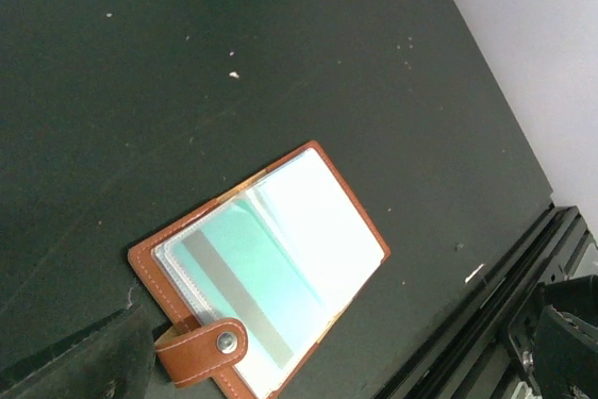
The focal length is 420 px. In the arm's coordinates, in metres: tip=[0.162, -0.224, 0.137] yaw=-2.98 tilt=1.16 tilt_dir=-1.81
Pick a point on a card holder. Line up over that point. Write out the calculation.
Card holder: at (251, 281)
Spot straight below the gripper: (141, 383)
Offset right in the picture ≈ 0.042 m
Offset up in the picture ≈ 0.054 m
Picture right, in the arm's axes = (cos(yaw), sin(yaw)) = (cos(-2.98), sin(-2.98)) = (-0.987, -0.161)
Picture up, in the arm's axes = (-sin(yaw), cos(yaw)) = (0.161, -0.987)
Move = offset right × picture right + offset up × picture up = 0.042 × (-0.987, -0.161) + 0.054 × (0.161, -0.987) = (-0.033, -0.060) m
Target = tip + move = (0.162, -0.224) + (-0.033, -0.060) = (0.129, -0.284) m
Distance to move = √((-0.033)² + (-0.060)²) = 0.068 m
Lined up before moving (within 0.02 m)? 0.068 ≥ 0.02, so no
